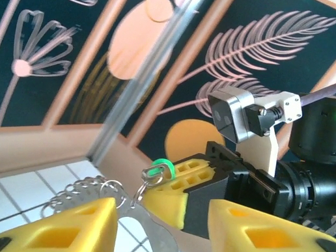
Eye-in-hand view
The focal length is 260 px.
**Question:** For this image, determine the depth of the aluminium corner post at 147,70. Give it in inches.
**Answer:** Depth: 30.9 inches.

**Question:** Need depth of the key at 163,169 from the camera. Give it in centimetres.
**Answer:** It's roughly 21.8 centimetres from the lens.

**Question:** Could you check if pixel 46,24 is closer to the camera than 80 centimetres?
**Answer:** Yes.

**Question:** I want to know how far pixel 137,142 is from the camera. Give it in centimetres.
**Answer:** I'd estimate 83.3 centimetres.

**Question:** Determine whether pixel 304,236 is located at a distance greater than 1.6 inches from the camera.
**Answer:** Yes.

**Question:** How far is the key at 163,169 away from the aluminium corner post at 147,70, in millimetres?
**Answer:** Best guess: 606 millimetres.

